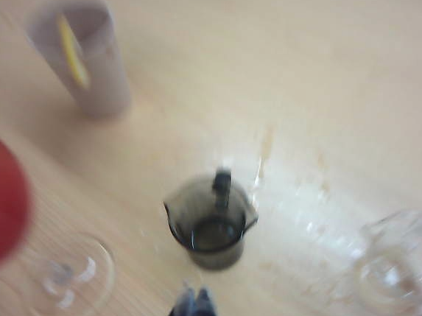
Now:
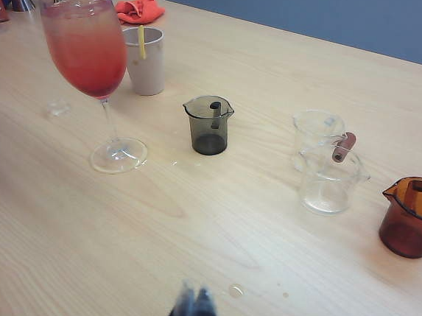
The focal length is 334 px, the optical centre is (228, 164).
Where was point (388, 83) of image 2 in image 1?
out of view
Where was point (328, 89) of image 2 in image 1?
[396, 89]
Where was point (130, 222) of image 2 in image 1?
out of view
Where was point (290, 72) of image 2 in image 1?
[331, 50]
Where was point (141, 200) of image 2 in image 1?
out of view
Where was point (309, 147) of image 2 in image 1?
[381, 245]
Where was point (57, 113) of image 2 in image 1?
out of view
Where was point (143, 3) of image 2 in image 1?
out of view
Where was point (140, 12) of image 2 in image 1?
out of view
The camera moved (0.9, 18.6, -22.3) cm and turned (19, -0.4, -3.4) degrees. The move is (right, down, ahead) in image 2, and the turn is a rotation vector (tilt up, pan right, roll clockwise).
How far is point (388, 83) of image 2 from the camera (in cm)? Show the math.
Same point in image 1: out of view, so can't triangulate
Depth by eye ≈ 61.1 cm
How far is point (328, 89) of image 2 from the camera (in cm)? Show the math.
Same point in image 1: (396, 89)
Lens distortion: small
Without the rotation = (396, 89) rotated by (-19, 0.4, 3.4) degrees = (397, 211)
Shift in y = 211 - 89 = 122 px
Pixels from centre = 211 - 164 = 47 px
Depth = (focal length · move down - pixels from centre · move ahead) / shift = (334 · 18.6 - 47 · (-22.3)) / 122 = (6212.4 - (-1048.1)) / 122 = 7260.5 / 122 = 59.5 cm
